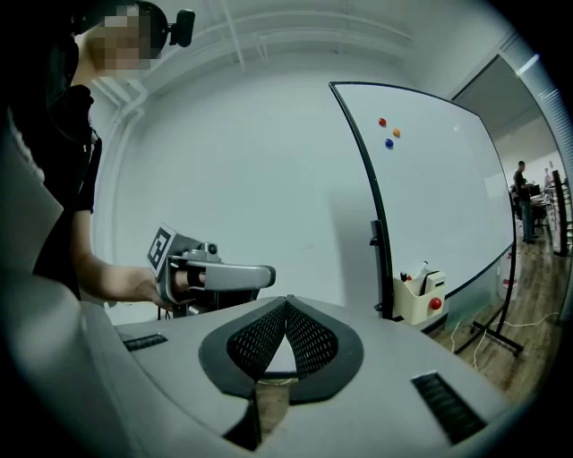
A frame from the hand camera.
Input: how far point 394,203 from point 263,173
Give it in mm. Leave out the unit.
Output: 764
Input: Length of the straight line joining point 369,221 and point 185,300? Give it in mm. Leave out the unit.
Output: 919
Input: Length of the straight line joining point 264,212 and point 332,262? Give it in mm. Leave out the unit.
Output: 523
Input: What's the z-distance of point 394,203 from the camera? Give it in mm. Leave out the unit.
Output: 310
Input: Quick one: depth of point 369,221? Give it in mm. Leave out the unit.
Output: 777
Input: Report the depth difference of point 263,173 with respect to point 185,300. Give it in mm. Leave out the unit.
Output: 706
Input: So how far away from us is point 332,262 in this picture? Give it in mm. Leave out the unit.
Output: 791
